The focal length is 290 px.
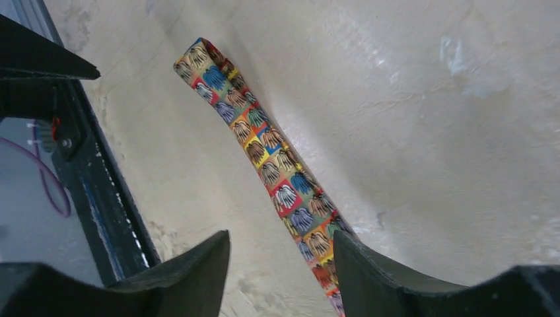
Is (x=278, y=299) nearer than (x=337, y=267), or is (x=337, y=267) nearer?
(x=337, y=267)

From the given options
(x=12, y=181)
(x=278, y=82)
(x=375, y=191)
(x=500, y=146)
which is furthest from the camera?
(x=12, y=181)

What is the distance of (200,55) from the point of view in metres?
0.232

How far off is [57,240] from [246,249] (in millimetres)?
415

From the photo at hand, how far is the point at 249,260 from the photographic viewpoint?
27.1 cm

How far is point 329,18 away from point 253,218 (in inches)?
7.11

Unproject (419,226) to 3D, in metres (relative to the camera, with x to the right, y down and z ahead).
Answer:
(0.090, 0.043, 0.191)

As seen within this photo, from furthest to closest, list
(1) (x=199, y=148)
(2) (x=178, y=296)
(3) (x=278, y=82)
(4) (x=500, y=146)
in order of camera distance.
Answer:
(1) (x=199, y=148), (3) (x=278, y=82), (4) (x=500, y=146), (2) (x=178, y=296)

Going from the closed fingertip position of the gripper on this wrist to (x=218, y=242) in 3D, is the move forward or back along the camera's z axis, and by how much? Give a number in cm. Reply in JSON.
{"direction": "back", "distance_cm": 2.8}

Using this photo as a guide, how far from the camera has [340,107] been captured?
21.6 centimetres

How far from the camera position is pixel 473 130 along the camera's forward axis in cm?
17.2

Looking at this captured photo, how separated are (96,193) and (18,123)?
303 mm

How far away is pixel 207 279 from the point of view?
0.329 feet

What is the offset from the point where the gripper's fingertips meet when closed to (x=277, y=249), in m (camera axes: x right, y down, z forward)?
(-0.004, 0.042, 0.107)

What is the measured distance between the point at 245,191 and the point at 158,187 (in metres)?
0.134

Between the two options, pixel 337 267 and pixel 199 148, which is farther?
pixel 199 148

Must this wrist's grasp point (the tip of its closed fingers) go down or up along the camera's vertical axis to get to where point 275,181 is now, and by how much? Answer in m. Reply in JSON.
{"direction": "up", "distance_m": 0.020}

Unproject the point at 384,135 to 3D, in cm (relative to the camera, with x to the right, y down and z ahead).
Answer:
(7.0, -1.9, 20.0)

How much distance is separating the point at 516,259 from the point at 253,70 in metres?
0.232

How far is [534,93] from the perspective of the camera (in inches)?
6.16

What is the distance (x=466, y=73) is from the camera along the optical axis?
17.3 centimetres

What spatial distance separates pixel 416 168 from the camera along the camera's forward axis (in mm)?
190

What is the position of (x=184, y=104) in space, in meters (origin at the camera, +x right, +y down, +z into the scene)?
(-0.108, -0.062, 0.308)

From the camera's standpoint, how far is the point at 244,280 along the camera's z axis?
277 mm

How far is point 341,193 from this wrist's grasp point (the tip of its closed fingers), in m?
0.087

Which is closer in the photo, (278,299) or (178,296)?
(178,296)

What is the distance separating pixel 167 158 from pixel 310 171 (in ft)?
0.602
